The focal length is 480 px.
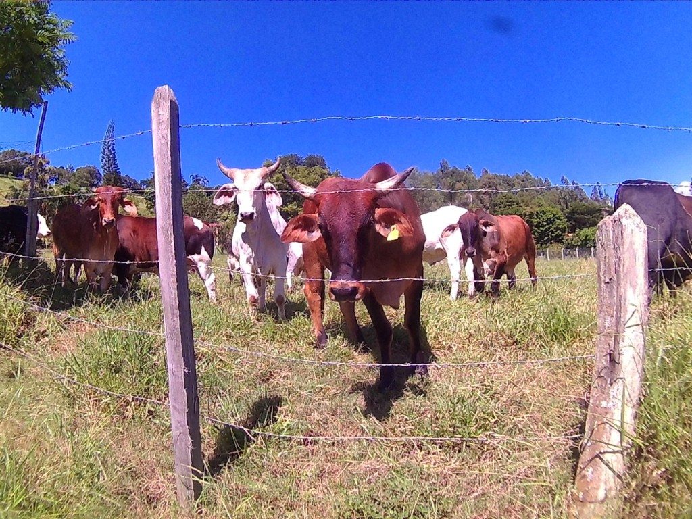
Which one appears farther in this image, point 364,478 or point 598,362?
point 364,478

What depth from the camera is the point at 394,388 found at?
4102 millimetres

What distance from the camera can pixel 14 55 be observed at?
5.82 m

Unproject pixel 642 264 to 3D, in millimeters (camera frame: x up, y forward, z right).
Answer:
(-24, 2230, 1385)

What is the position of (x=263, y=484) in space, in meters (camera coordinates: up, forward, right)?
(-1.34, 2.84, -0.49)

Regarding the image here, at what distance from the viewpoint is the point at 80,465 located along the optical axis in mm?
2900

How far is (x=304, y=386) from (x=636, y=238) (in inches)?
109

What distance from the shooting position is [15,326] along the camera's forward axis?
477 centimetres

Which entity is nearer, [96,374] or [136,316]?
[96,374]

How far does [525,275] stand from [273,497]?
1000cm

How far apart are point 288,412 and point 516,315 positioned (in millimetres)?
2731

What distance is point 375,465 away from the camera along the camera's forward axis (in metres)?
2.99

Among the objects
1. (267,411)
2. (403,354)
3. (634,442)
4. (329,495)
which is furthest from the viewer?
(403,354)

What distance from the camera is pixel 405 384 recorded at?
13.7ft

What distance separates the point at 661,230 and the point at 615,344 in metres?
3.11

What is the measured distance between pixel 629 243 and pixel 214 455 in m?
2.69

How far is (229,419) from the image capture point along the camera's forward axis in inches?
134

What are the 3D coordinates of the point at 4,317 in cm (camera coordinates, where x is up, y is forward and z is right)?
(-58, 475, -340)

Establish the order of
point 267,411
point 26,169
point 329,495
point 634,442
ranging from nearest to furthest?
point 634,442
point 329,495
point 267,411
point 26,169

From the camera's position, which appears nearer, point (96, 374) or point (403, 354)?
point (96, 374)

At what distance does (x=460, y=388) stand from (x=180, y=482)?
6.90 feet

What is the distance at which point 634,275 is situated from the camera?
2229 millimetres

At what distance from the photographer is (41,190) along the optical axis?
9109mm
